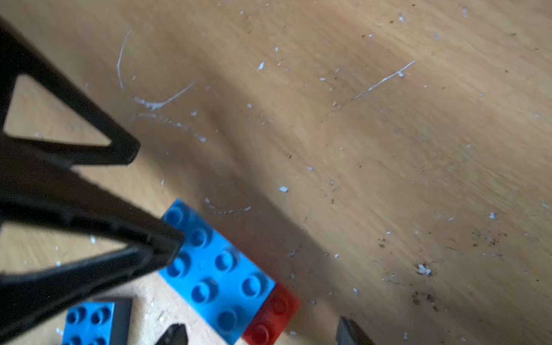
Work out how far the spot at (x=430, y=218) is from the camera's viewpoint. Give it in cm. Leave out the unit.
17.6

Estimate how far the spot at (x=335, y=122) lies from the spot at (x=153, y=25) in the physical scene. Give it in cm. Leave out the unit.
19.9

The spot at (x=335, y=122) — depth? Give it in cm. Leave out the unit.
20.4

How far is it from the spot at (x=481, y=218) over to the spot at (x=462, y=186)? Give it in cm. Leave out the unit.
2.2

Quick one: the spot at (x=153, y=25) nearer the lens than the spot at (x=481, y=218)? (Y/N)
N

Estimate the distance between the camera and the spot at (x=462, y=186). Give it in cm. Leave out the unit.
18.3

